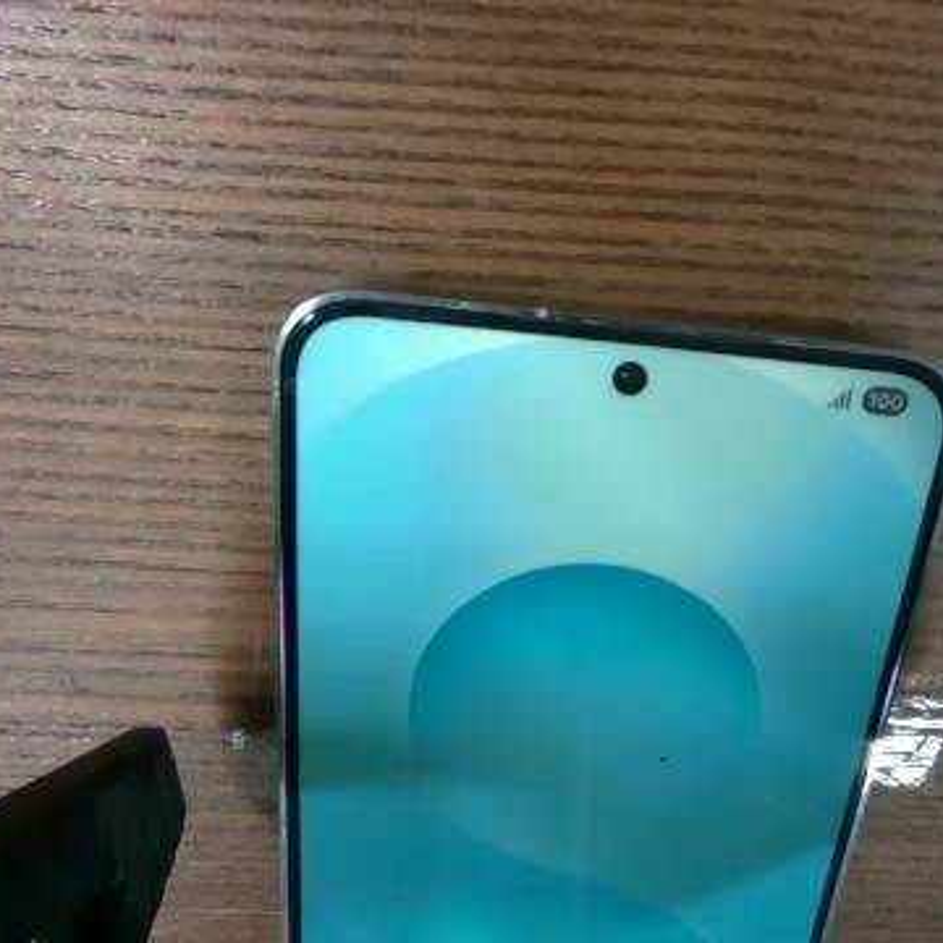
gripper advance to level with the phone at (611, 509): 1cm
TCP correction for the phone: right 0cm, then up 3cm
